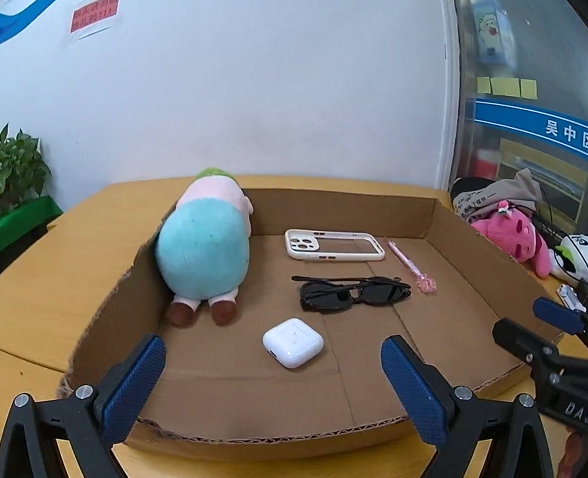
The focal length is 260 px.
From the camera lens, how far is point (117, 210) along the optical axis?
53.1 cm

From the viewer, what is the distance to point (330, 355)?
21.5 cm

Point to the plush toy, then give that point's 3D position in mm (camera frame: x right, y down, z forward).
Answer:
(205, 255), at (-79, 14, 222)

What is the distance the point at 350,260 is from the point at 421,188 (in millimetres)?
755

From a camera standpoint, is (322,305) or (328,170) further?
(328,170)

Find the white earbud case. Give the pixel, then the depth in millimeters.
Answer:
(293, 342), 198 millimeters

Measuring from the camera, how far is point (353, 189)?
31.08 inches

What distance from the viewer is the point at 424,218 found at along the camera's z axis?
1.472 feet

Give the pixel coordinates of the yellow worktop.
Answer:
[35, 307]

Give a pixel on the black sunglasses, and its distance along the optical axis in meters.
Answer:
(384, 292), 0.295 meters

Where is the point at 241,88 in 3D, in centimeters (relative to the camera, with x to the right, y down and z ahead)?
(-16.0, -49.7, 74.2)

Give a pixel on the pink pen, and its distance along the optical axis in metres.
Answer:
(409, 266), 0.352 metres

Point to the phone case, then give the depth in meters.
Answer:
(335, 245), 0.404 meters

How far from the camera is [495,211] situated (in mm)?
518

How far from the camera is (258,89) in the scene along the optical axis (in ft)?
2.468

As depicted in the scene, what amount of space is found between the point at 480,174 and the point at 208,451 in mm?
1222

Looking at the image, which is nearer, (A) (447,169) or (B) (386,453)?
(B) (386,453)

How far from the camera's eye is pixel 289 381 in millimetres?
187

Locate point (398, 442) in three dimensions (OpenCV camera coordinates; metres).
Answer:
(0.084, 0.150, 0.142)

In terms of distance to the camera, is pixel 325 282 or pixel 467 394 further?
pixel 325 282

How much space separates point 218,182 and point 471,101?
1.102m

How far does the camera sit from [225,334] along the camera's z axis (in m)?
0.228

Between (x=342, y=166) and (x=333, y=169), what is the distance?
36mm
